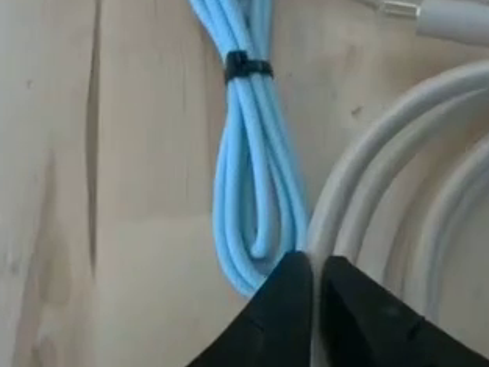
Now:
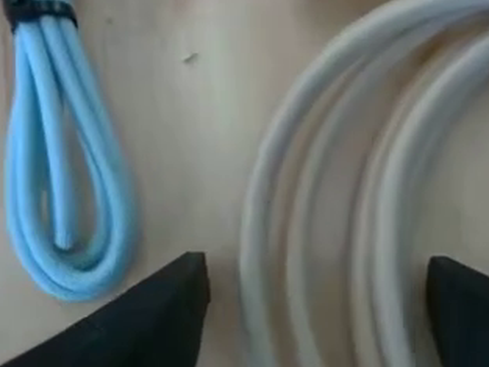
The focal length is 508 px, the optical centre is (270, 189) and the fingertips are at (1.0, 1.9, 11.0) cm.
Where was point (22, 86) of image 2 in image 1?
[234, 128]
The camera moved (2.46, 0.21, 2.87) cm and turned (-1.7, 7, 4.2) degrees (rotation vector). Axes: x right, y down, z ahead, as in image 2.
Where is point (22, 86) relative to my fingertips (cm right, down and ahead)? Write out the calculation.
Same point in image 1: (234, 128)
Lens distortion: small
With the camera's turn undone = (234, 128) rotated by (1.7, -7, -4.2) degrees = (165, 117)
Parallax in x = 165 − 22 = 143 px
Pixels from centre = 165 − 270 = -105 px
Depth = (focal length × move right − pixels from centre × move ahead) ÷ parallax = (508 × 2.46 − (-105) × 2.87) ÷ 143 = (1249.68 − (-301.35)) ÷ 143 = 1551.03 ÷ 143 = 10.8 cm
Right of the camera = (x − centre x) × depth ÷ focal length = (22 − 270) × 10.8 ÷ 508 = -5.3 cm
Down from the camera = (y − centre y) × depth ÷ focal length = (86 − 189) × 10.8 ÷ 508 = -2.2 cm
From the fingertips = (right, down, depth) − fingertips = (-5.3, -2.2, 10.8) − (1.0, 1.9, 11.0) = (-6.3, -4.1, -0.2) cm
Between the fingers? no
